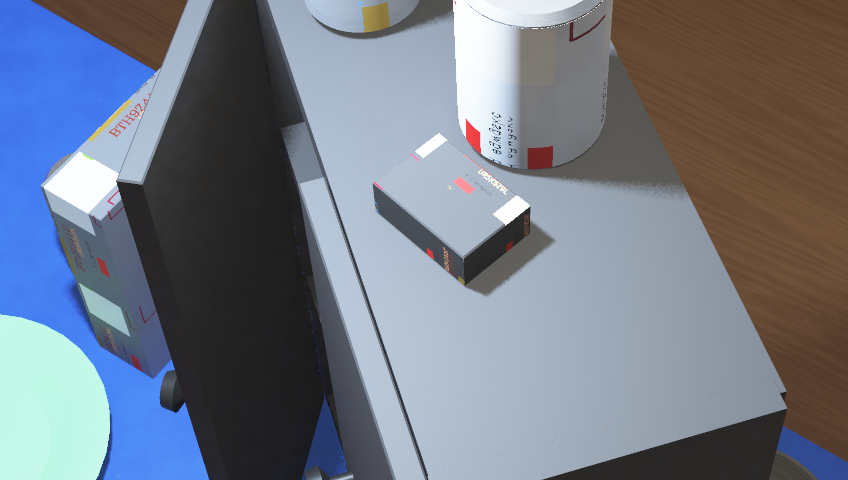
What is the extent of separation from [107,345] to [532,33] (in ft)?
2.402

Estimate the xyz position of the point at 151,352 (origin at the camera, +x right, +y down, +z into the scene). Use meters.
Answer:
(-0.220, 0.091, 1.351)

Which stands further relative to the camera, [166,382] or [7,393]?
[7,393]

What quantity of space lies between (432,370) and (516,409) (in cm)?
4.3

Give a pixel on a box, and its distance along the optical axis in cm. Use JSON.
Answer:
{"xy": [452, 208], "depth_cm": 78.7}

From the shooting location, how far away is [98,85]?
156.8 centimetres

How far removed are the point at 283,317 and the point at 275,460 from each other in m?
0.112

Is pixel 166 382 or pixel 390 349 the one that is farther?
pixel 166 382

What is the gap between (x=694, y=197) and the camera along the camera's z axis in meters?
2.421

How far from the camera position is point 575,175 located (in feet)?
2.707

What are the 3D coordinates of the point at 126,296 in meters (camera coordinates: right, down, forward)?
(-0.227, 0.043, 1.277)

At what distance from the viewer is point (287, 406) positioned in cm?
122.5

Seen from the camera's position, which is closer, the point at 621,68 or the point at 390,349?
the point at 390,349

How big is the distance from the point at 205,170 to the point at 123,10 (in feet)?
5.977

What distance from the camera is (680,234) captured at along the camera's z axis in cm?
80.1

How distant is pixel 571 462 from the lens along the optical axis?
731 mm

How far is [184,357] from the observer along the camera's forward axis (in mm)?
968

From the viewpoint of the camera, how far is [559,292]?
0.785 metres
